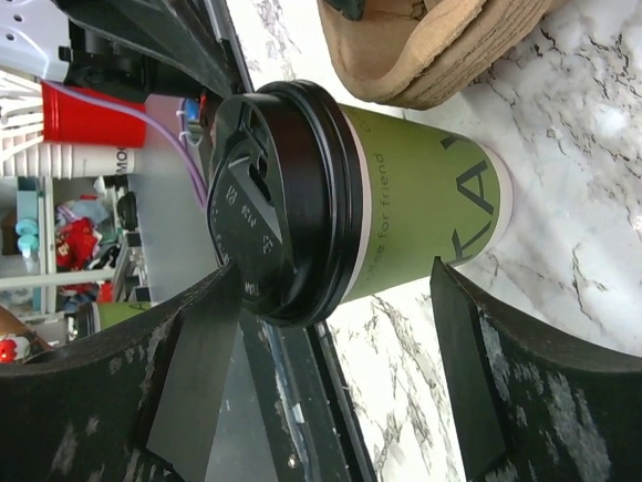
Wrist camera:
The cup seen at (339,200) lies at roughly 5.0 in from the camera.
Measured from the camera, the black lid seen at (285,211) is 4.9 in away.
The true length of the cup seen at (339,200), not its pixel size, is 4.3 in.
For the cup seen at (339,200), the width is 3.0 in.
